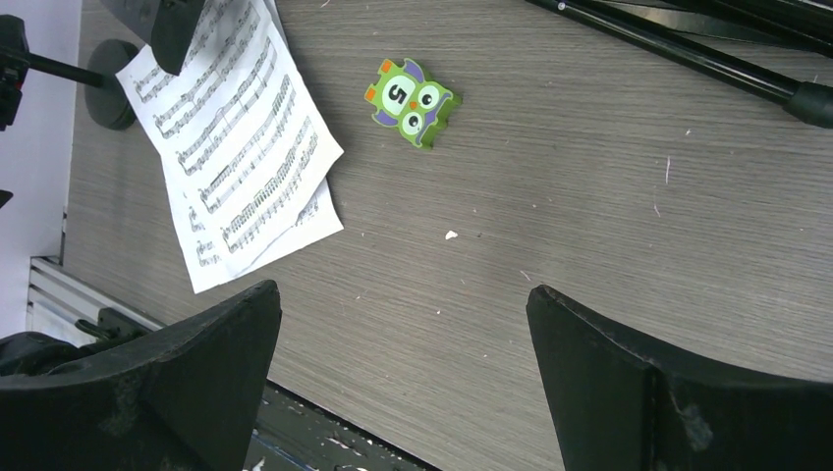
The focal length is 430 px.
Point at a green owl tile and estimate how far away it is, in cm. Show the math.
Pixel: (415, 103)
Edge pixels: (392, 126), (428, 73)
Apparent size = sqrt((428 - 392)^2 + (126 - 73)^2) = 64 px
Actual size: about 4.8 cm
Depth = focal length * actual size / apparent size = 430 * 4.8 / 64 = 32.2 cm
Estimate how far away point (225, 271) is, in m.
0.451
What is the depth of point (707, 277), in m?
0.258
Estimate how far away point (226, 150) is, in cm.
44.4
